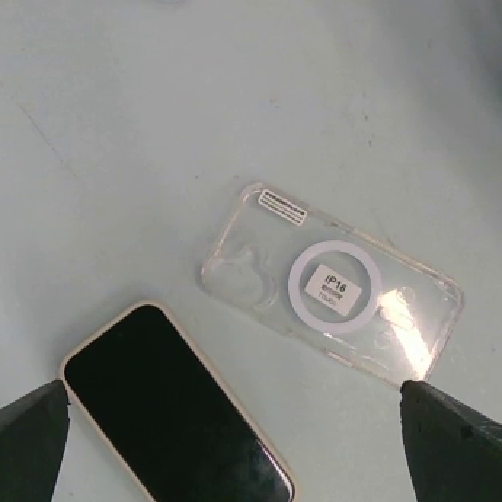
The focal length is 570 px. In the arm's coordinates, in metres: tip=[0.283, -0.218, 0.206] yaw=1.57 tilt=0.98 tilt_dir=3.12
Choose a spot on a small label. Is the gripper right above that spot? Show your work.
Small label: at (329, 285)
Spot straight below the gripper: (224, 387)
Gap right in the picture ~ 0.063 m
Gap up in the picture ~ 0.059 m
Picture right, in the arm's axes = (cos(yaw), sin(yaw)) = (cos(1.57), sin(1.57)) = (0.001, 1.000)
Picture up, in the arm's axes = (-sin(yaw), cos(yaw)) = (-1.000, 0.001)
Move = gap right * picture right + gap up * picture up = 0.063 * (0.001, 1.000) + 0.059 * (-1.000, 0.001) = (-0.059, 0.063) m
Goal = tip + move = (0.283, -0.218) + (-0.059, 0.063) = (0.224, -0.155) m
Length of the move = sqrt((-0.059)**2 + 0.063**2) = 0.086 m
Lined up (within 0.02 m)? 0.086 >= 0.02, so no
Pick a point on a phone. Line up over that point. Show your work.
Phone: at (202, 463)
Spot straight below the gripper: (224, 387)
Gap right in the picture ~ -0.013 m
Gap up in the picture ~ -0.044 m
Picture right, in the arm's axes = (cos(yaw), sin(yaw)) = (cos(1.57), sin(1.57)) = (0.001, 1.000)
Picture up, in the arm's axes = (-sin(yaw), cos(yaw)) = (-1.000, 0.001)
Move = gap right * picture right + gap up * picture up = -0.013 * (0.001, 1.000) + (-0.044) * (-1.000, 0.001) = (0.044, -0.013) m
Goal = tip + move = (0.283, -0.218) + (0.044, -0.013) = (0.327, -0.231) m
Length of the move = sqrt(0.044**2 + (-0.013)**2) = 0.046 m
Lined up before the move (within 0.02 m)? 0.046 >= 0.02, so no
